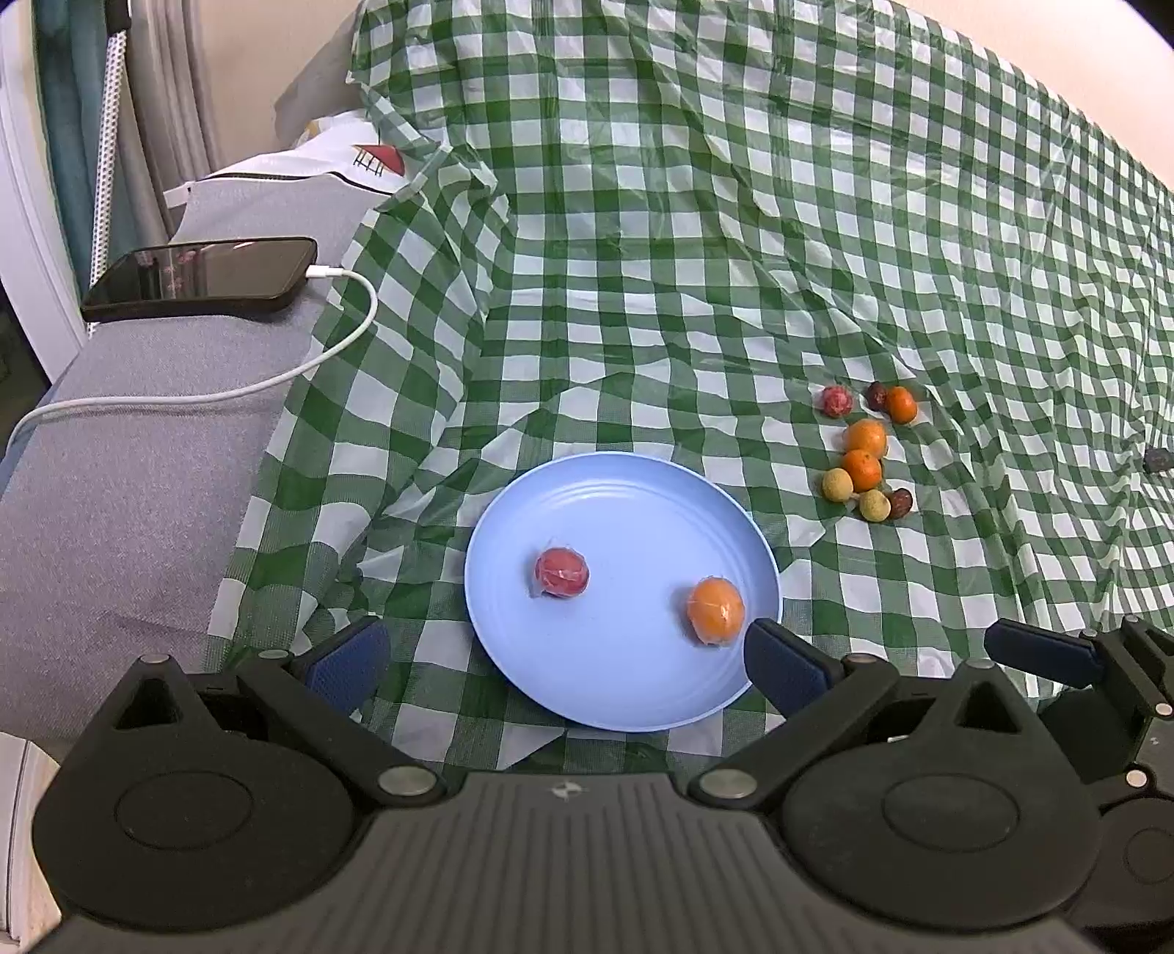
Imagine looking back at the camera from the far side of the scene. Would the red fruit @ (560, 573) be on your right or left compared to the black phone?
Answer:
left
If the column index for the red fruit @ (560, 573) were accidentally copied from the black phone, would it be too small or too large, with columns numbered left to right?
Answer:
too small
